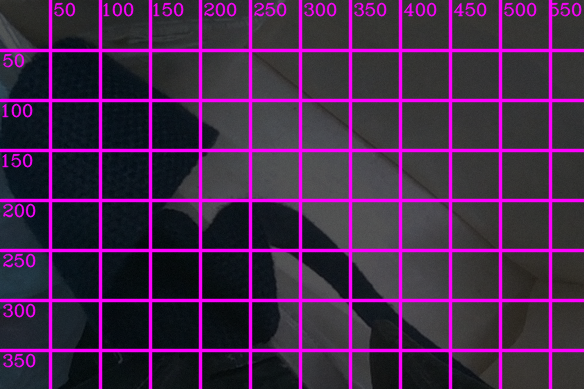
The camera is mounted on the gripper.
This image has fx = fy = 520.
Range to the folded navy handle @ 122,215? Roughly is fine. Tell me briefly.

Looks like 10 centimetres.

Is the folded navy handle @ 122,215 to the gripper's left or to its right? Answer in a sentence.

I'd say left.

